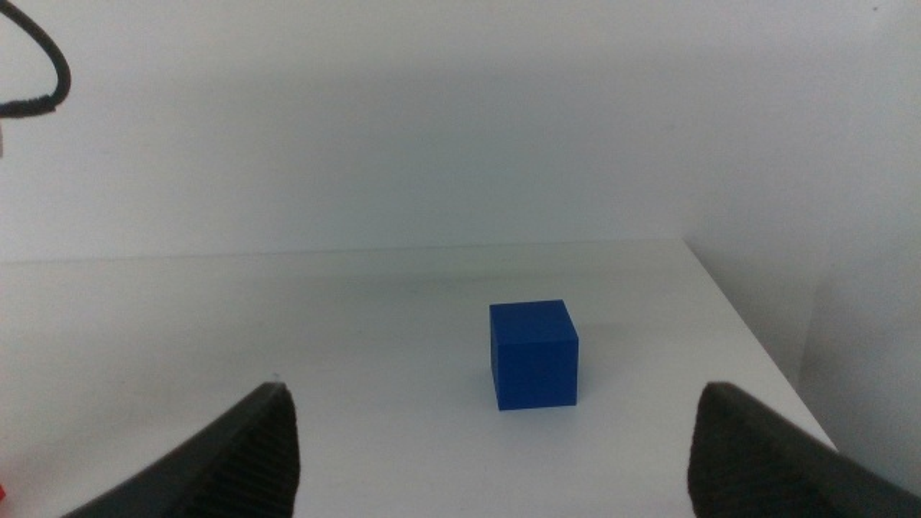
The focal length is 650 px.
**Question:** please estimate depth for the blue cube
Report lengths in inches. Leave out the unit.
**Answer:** 15.5

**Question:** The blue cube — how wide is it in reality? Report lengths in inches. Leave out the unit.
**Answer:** 2.1

